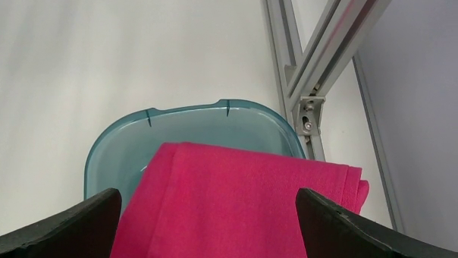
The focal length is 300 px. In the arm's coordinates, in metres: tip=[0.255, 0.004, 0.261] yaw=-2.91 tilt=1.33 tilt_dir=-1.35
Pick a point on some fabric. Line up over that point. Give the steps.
Fabric: at (209, 256)
Where the gripper would land: (199, 248)
Error right in the image ~ 0.012 m
Error up in the image ~ -0.008 m
Image right, in the arm's axes = (cos(yaw), sin(yaw)) = (cos(-2.91), sin(-2.91)) = (-0.973, -0.230)
Image up, in the arm's axes = (-sin(yaw), cos(yaw)) = (0.230, -0.973)
Move = error right * image right + error up * image up = 0.012 * (-0.973, -0.230) + (-0.008) * (0.230, -0.973) = (-0.014, 0.005) m
Goal = tip + move = (0.255, 0.004) + (-0.014, 0.005) = (0.241, 0.009) m
Length of the move = sqrt((-0.014)**2 + 0.005**2) = 0.015 m
Lined up to begin with (within 0.02 m)? 0.015 < 0.02, so yes
